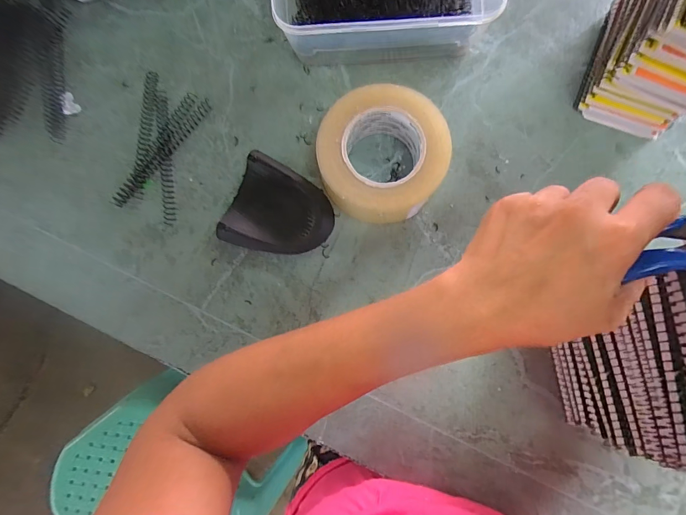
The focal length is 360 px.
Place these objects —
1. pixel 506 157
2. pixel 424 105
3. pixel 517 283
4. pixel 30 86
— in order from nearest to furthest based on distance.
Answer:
pixel 517 283 < pixel 424 105 < pixel 506 157 < pixel 30 86

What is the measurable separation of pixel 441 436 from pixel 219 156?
1.265ft

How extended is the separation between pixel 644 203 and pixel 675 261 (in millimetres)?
36

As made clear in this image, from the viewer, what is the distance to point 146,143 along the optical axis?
0.420 meters

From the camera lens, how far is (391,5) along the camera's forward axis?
0.392 metres

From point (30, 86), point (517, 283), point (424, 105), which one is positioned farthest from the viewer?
point (30, 86)

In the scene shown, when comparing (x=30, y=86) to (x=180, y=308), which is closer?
(x=180, y=308)

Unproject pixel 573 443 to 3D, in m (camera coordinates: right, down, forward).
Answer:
(0.230, 0.185, 0.359)

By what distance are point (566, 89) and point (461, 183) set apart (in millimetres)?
165

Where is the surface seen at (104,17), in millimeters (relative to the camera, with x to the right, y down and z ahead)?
(-304, -305, 460)

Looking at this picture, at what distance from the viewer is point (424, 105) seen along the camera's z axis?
0.360 metres

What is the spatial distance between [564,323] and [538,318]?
0.013 metres

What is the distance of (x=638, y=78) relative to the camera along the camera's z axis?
348 mm

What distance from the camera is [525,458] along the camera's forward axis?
359 millimetres

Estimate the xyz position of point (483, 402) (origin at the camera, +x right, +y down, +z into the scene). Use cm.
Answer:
(14.3, 14.8, 36.7)

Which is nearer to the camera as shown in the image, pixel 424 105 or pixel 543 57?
pixel 424 105

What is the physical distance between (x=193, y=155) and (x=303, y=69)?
0.164m

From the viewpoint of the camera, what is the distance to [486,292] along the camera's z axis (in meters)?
0.183

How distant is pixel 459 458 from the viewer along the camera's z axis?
0.360m

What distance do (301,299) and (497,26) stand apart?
39.2 centimetres

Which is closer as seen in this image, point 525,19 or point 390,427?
point 390,427

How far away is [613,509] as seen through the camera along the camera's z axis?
35.2 centimetres

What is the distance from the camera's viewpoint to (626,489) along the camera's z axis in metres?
0.356
